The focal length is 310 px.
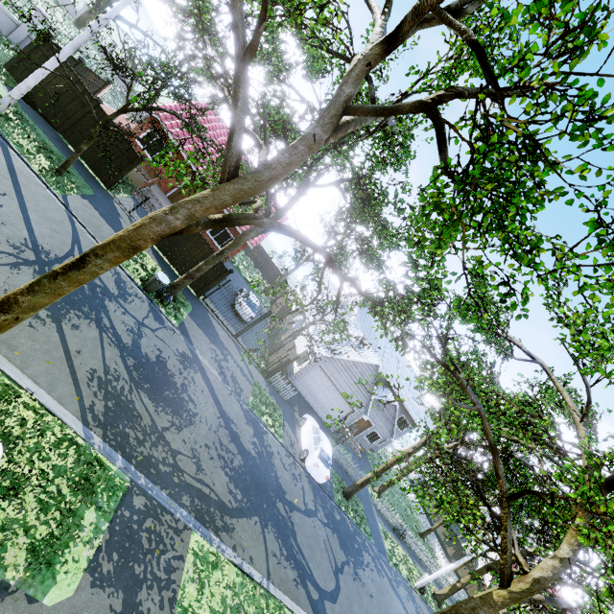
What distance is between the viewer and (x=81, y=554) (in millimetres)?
5805

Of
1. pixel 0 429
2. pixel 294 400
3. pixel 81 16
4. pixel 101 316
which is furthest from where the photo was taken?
pixel 81 16

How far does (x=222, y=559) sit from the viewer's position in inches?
341

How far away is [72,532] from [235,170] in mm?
7468

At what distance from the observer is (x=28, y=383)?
6.91 m

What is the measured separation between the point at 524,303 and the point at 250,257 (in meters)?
37.4

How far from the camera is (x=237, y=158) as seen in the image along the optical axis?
17.4 feet

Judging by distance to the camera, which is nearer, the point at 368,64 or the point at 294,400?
the point at 368,64

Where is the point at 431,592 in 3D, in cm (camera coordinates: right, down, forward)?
(979, 2249, 2419)

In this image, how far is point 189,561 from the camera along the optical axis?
7727 millimetres

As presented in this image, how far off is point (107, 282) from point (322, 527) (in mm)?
14756

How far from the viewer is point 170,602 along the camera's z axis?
6684mm

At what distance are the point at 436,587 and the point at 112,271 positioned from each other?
34467mm

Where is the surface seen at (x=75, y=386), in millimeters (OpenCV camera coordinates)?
(-5928, 2025, 7855)

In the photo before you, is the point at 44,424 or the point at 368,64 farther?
the point at 44,424

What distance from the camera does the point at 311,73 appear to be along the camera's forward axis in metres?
13.6

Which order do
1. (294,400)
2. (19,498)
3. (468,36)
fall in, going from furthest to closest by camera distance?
1. (294,400)
2. (19,498)
3. (468,36)

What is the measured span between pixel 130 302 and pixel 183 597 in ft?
30.9

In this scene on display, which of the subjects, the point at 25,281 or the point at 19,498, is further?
the point at 25,281

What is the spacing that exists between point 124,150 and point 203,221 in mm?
13496

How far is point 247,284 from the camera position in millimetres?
30391

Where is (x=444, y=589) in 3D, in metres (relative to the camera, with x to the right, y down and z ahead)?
(10.81, 22.19, 24.11)

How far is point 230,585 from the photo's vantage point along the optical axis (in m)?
8.39
